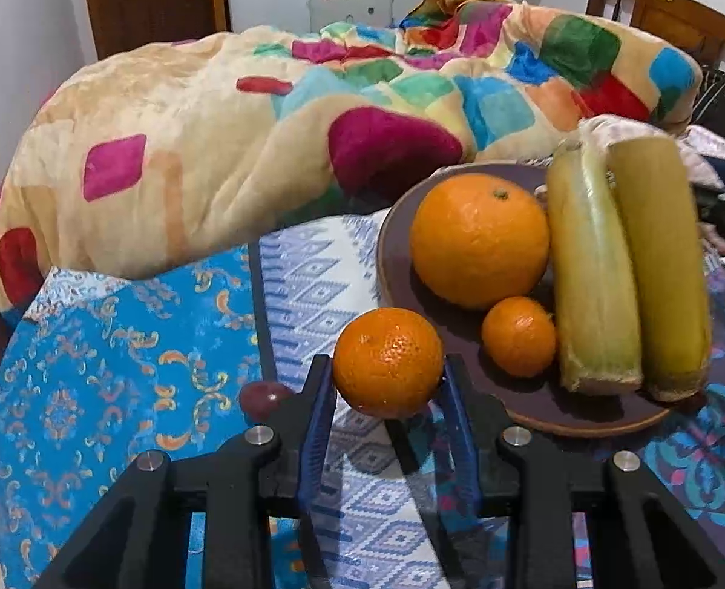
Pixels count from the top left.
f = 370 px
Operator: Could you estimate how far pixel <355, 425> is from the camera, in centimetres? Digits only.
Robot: 14.8
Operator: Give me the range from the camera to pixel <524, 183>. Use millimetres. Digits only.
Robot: 228
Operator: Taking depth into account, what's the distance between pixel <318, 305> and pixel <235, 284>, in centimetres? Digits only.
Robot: 5.1
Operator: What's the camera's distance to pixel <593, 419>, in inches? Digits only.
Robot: 4.7
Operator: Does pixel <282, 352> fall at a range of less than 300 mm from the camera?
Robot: Yes.
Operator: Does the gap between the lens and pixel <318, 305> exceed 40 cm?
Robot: No.
